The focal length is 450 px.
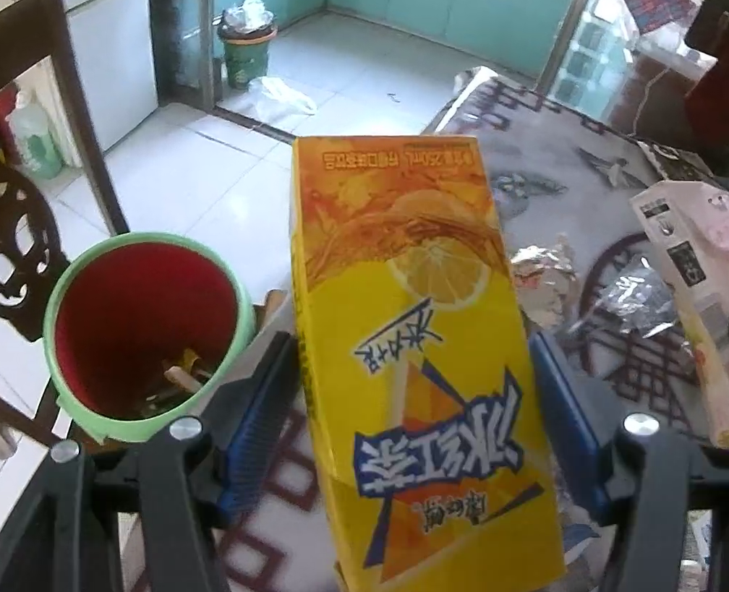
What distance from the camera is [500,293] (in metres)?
0.111

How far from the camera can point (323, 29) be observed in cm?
229.9

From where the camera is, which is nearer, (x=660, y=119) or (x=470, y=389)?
(x=470, y=389)

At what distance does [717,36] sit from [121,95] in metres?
1.953

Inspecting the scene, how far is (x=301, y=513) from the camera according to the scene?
0.916 feet

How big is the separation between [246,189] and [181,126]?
1.632ft

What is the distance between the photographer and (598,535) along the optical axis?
27.9cm

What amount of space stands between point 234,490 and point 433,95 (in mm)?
2198

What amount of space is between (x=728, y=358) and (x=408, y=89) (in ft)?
7.011

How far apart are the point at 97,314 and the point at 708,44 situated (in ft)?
4.377

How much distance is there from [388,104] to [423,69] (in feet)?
1.528

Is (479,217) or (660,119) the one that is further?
(660,119)

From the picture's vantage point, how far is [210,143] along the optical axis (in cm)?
158.4

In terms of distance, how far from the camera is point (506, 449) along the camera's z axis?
3.84 inches

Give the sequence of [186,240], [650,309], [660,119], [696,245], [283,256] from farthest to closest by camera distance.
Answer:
1. [283,256]
2. [660,119]
3. [186,240]
4. [650,309]
5. [696,245]

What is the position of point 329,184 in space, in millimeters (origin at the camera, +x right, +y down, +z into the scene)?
(-9, -28, 112)

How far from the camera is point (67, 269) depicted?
1.412ft

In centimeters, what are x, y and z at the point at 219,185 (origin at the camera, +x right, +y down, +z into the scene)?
(-51.2, -36.9, 146.2)

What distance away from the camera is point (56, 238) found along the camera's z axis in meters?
0.489

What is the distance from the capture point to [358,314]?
10.5 cm

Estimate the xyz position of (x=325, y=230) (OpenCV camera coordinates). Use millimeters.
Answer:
(-10, -16, 109)

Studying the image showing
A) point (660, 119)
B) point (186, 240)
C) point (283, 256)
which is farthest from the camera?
point (283, 256)
